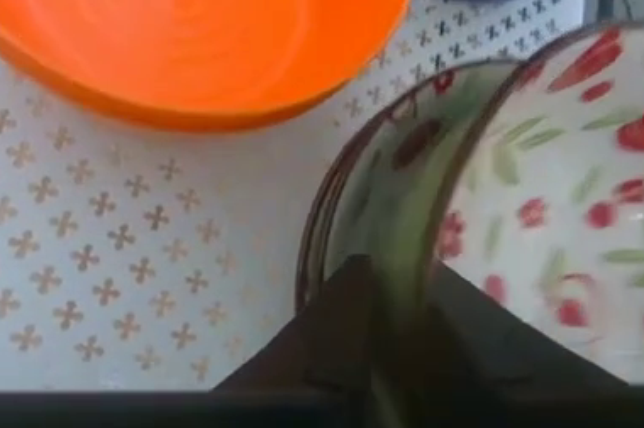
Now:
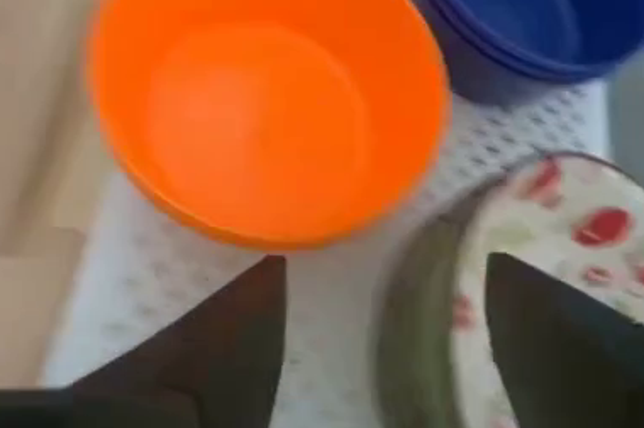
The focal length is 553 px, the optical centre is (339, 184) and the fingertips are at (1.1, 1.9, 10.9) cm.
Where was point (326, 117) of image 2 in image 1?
out of view
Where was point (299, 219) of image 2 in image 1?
[216, 95]
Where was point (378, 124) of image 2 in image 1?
out of view
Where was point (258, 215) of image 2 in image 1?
[159, 85]
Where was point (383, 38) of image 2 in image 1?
out of view
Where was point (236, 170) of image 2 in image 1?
[132, 26]
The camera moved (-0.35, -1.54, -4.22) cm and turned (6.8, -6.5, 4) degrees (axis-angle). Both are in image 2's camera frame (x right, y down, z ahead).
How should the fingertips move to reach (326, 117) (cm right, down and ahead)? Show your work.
Match in image 1: out of view, so can't triangulate
Estimated depth ≈ 22.0 cm
Right of the camera = (x - centre x) · depth / focal length = (326 - 339) · 22.0 / 553 = -0.5 cm
Down from the camera = (y - centre y) · depth / focal length = (117 - 184) · 22.0 / 553 = -2.7 cm
Offset = (right, down, depth) - fingertips = (-0.5, -2.7, 22.0) - (1.1, 1.9, 10.9) = (-1.6, -4.6, 11.1) cm
Would the fingertips close on that exact spot? no
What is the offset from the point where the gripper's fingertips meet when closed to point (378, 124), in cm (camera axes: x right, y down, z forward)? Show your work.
Match in image 1: out of view, so can't triangulate
Estimated depth ≈ 21.4 cm
Right of the camera = (x - centre x) · depth / focal length = (378 - 339) · 21.4 / 553 = 1.5 cm
Down from the camera = (y - centre y) · depth / focal length = (124 - 184) · 21.4 / 553 = -2.3 cm
Offset = (right, down, depth) - fingertips = (1.5, -2.3, 21.4) - (1.1, 1.9, 10.9) = (0.4, -4.2, 10.5) cm
Would the fingertips close on that exact spot? no
